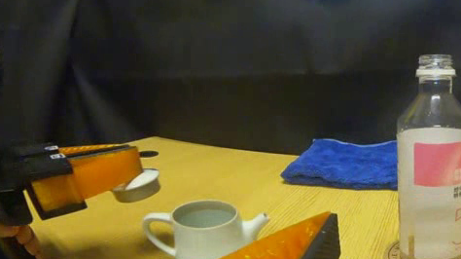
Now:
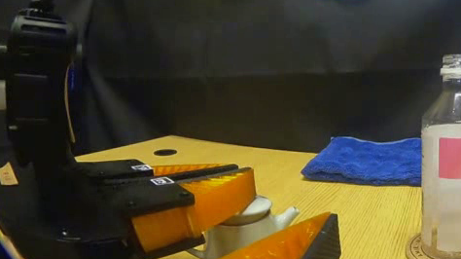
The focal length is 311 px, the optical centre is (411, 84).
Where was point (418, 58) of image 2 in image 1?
[401, 59]
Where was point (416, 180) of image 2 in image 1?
[395, 185]
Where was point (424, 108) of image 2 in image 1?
[400, 111]
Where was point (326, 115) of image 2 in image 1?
[307, 116]
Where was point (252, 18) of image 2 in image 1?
[234, 18]
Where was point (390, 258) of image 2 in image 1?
out of view
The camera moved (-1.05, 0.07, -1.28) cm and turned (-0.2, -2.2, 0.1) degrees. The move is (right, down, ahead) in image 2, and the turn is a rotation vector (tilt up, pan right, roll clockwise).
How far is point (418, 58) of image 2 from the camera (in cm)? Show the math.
In image 1: (401, 59)
Lens distortion: small
With the camera's turn undone = (401, 59) rotated by (0.2, 2.2, -0.1) degrees = (413, 58)
Shift in x = 413 - 418 = -5 px, too small to triangulate
Depth ≈ 60.6 cm
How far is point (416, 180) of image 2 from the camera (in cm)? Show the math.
In image 1: (395, 185)
Lens distortion: too large to triangulate
Depth ≈ 46.2 cm
